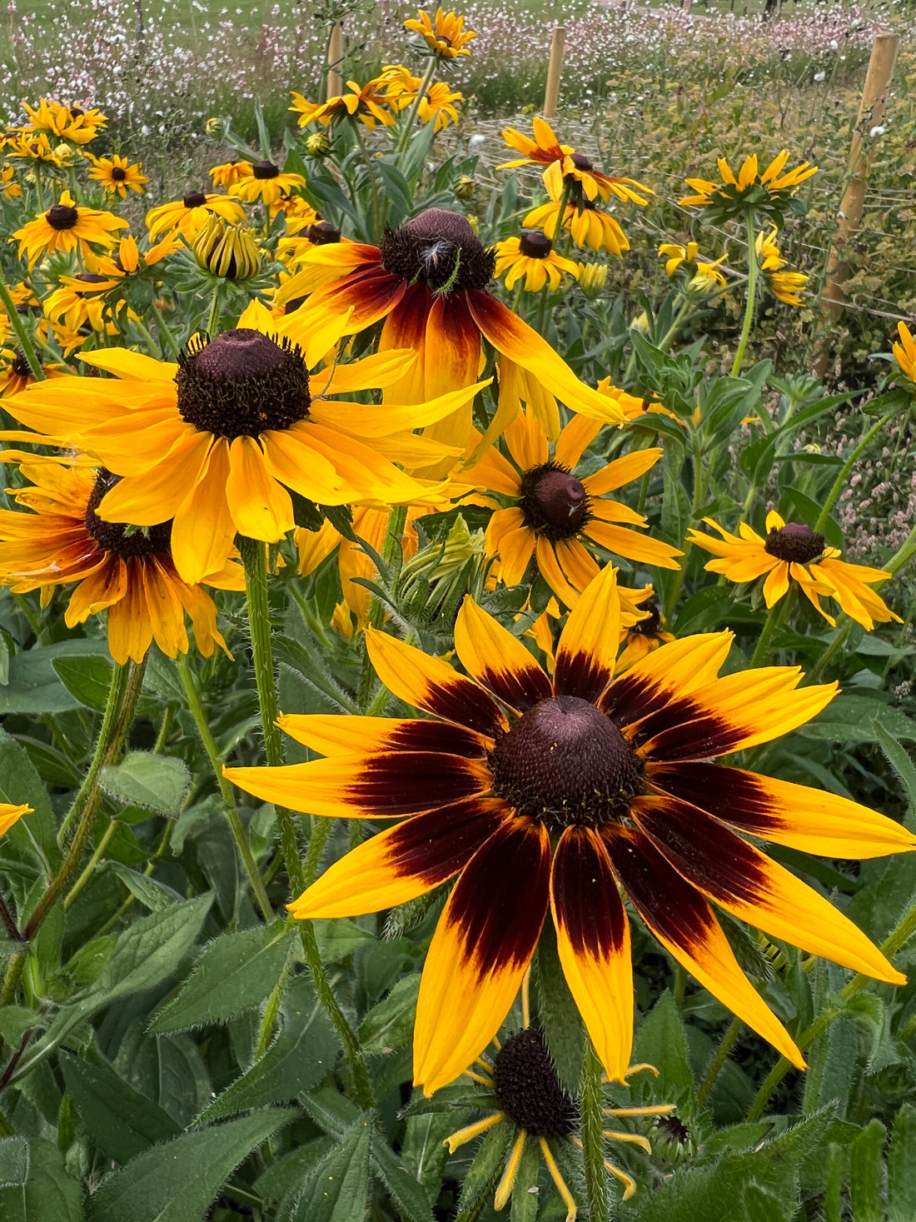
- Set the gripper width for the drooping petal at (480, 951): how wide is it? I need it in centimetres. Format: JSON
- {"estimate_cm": 1.7}
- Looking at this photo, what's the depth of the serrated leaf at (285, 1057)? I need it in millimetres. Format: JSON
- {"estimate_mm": 343}
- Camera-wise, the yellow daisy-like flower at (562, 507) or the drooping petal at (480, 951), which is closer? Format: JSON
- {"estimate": "drooping petal"}
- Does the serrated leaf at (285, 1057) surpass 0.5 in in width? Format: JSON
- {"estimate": true}
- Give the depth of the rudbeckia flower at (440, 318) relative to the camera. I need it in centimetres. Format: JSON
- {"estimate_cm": 34.4}
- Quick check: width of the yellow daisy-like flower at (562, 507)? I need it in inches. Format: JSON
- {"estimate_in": 2.7}
